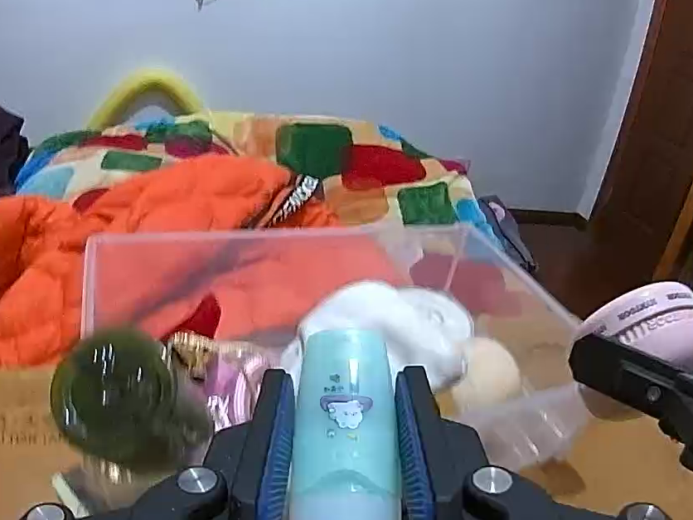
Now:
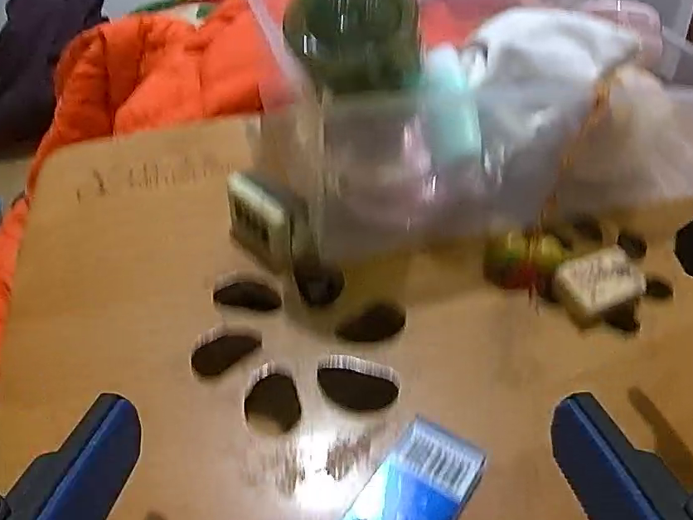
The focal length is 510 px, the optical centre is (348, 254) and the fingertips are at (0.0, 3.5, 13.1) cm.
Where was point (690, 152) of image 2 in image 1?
[542, 420]
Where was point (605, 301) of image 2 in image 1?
out of view
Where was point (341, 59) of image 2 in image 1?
[103, 434]
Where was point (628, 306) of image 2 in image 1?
out of view
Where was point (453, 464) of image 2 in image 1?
out of view
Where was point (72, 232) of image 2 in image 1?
out of view
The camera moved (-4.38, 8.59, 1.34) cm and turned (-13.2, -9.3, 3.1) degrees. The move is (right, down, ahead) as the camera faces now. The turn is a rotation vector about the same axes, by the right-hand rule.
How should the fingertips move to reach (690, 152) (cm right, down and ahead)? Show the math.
In image 1: (542, 420)
Lens distortion: too large to triangulate
Estimated depth ≈ 22.1 cm
Right of the camera ≈ 18.0 cm
Down from the camera ≈ -5.4 cm
Offset = (right, down, depth) - fingertips = (18.0, -5.4, 22.1) - (0.0, 3.5, 13.1) = (18.0, -8.9, 9.0) cm
Is that point where the fingertips would close? no
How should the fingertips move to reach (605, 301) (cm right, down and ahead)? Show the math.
In image 1: out of view, so can't triangulate
Estimated depth ≈ 18.1 cm
Right of the camera ≈ 10.1 cm
Down from the camera ≈ 1.8 cm
Offset = (right, down, depth) - fingertips = (10.1, 1.8, 18.1) - (0.0, 3.5, 13.1) = (10.1, -1.7, 5.0) cm
Is that point where the fingertips would close? no
